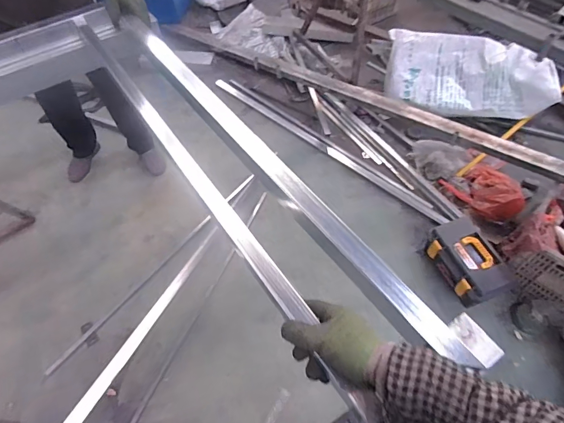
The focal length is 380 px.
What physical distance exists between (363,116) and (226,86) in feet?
2.612

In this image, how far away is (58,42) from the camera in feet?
3.427

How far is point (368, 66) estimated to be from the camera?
210.7cm

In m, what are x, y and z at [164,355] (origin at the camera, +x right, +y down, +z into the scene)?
(-0.423, 0.519, 1.367)

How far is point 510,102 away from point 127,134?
1.846 metres

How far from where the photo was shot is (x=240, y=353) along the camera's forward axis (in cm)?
140.6

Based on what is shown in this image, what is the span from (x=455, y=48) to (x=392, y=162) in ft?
2.110

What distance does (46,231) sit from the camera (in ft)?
5.518

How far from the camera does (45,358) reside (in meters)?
1.353

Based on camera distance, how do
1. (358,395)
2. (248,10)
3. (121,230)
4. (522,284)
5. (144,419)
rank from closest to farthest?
(358,395)
(144,419)
(522,284)
(121,230)
(248,10)

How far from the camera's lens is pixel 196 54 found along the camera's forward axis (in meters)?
2.207

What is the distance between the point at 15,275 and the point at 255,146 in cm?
145.5

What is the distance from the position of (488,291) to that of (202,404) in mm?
1063

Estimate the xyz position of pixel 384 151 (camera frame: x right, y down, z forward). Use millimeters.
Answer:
(503, -293, 1857)

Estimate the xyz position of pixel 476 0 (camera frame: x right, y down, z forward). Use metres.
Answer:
(0.592, -0.641, 1.153)

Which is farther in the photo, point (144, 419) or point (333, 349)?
point (144, 419)

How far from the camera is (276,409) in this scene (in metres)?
1.240

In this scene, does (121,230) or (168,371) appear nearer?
(168,371)

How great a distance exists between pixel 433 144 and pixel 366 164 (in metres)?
0.321

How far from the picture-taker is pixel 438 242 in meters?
1.424

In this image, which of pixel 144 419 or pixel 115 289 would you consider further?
pixel 115 289

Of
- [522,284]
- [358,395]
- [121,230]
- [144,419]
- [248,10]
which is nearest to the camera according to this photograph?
[358,395]

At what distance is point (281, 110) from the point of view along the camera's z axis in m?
2.038
